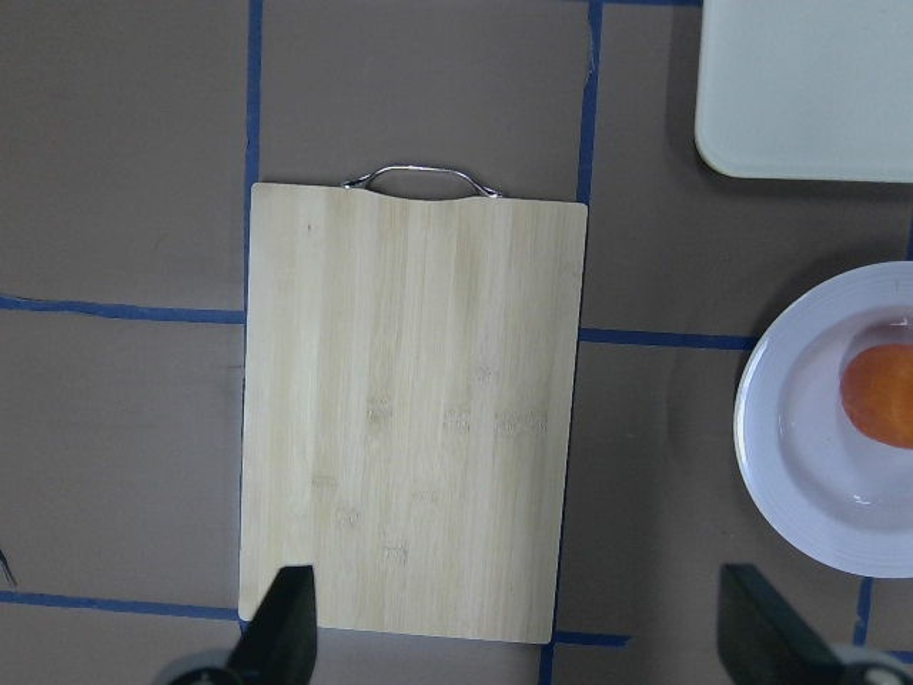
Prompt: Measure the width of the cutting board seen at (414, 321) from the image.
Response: 24.3 centimeters.

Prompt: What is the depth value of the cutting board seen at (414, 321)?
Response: 48.7 centimeters.

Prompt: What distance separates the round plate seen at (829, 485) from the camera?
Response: 48.5 centimeters.

